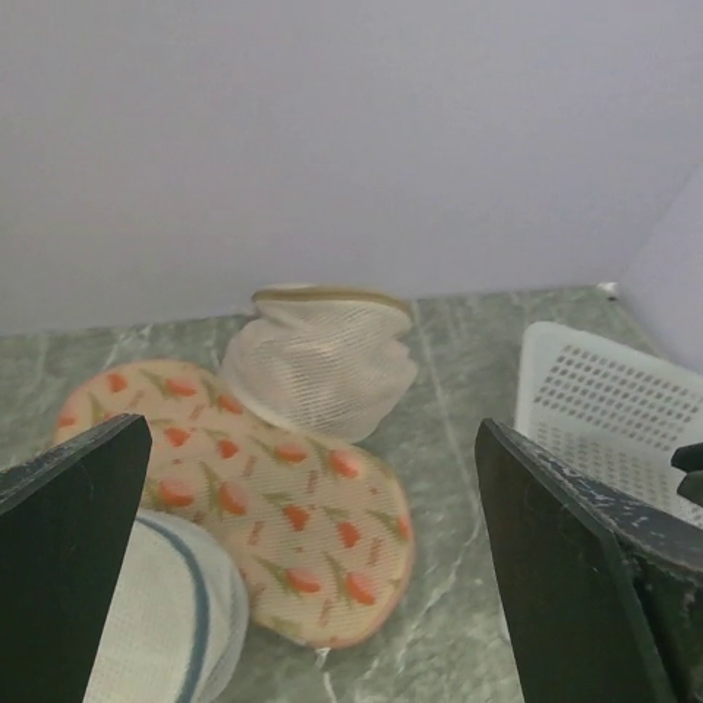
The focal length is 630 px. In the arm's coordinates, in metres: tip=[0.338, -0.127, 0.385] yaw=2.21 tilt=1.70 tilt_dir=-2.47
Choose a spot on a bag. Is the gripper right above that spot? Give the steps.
Bag: pixel (164, 623)
Going straight down, the gripper lands: below the picture
Error right in the picture ≈ -0.036 m
Error up in the picture ≈ 0.058 m
Picture right, in the arm's axes = (cos(yaw), sin(yaw)) = (cos(2.21), sin(2.21)) = (-0.597, 0.803)
Picture up, in the arm's axes = (-sin(yaw), cos(yaw)) = (-0.803, -0.597)
Move = error right × picture right + error up × picture up = -0.036 × (-0.597, 0.803) + 0.058 × (-0.803, -0.597) = (-0.025, -0.064) m
New position = tip + move = (0.338, -0.127) + (-0.025, -0.064) = (0.313, -0.191) m
Distance to move = √((-0.025)² + (-0.064)²) = 0.069 m
Lined up (within 0.02 m)? 0.069 ≥ 0.02, so no
